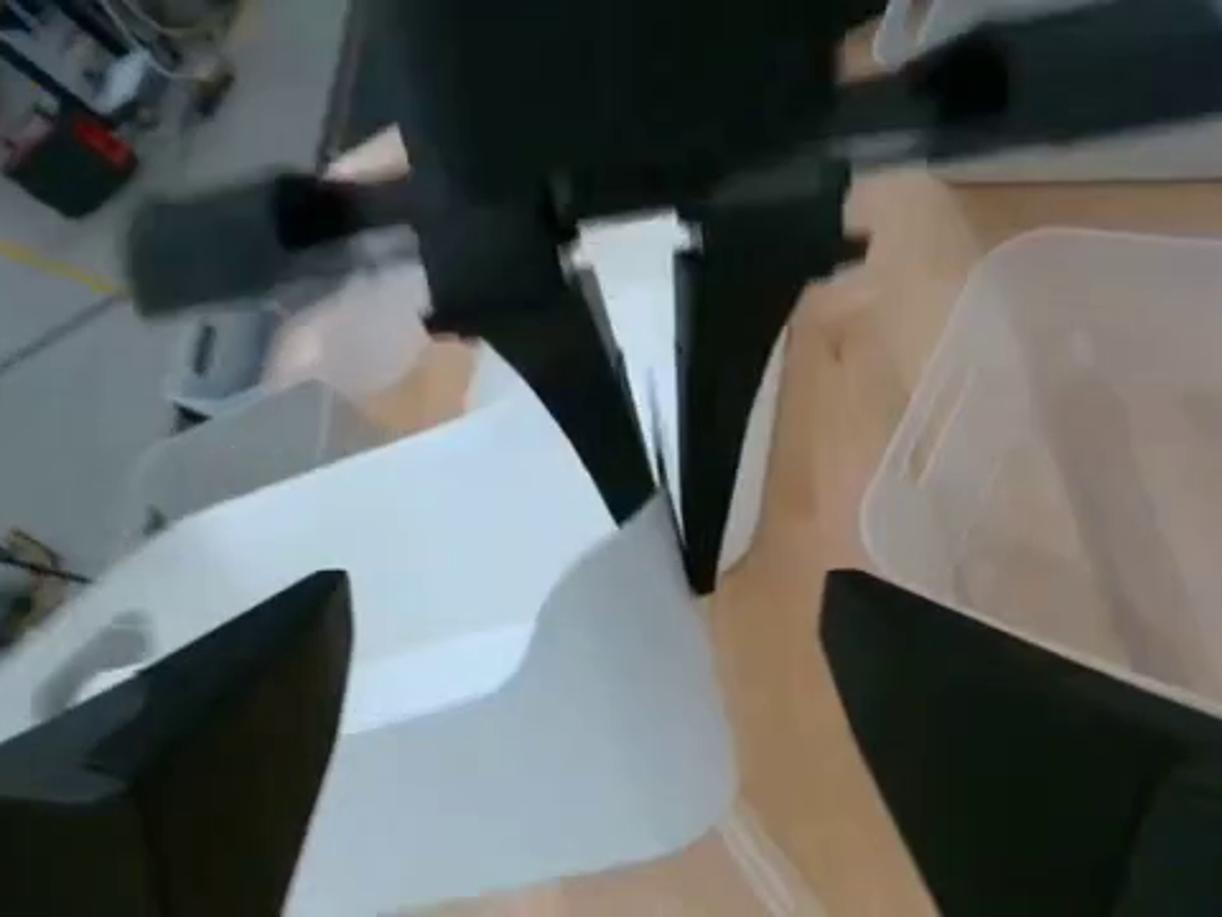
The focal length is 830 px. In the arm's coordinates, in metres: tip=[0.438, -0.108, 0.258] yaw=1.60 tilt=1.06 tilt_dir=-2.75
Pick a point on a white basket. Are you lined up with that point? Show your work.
White basket: at (1098, 500)
Where the gripper would land if lowered vertically: (957, 873)
Gap right in the image ≈ 0.087 m
Gap up in the image ≈ 0.121 m
Image right, in the arm's axes = (cos(yaw), sin(yaw)) = (cos(1.60), sin(1.60)) = (-0.029, 1.000)
Image up, in the arm's axes = (-sin(yaw), cos(yaw)) = (-1.000, -0.029)
Move = gap right × image right + gap up × image up = 0.087 × (-0.029, 1.000) + 0.121 × (-1.000, -0.029) = (-0.124, 0.083) m
Target = tip + move = (0.438, -0.108) + (-0.124, 0.083) = (0.314, -0.025) m
Length of the move = √((-0.124)² + 0.083²) = 0.149 m
Lined up (within 0.02 m)? 0.149 ≥ 0.02, so no
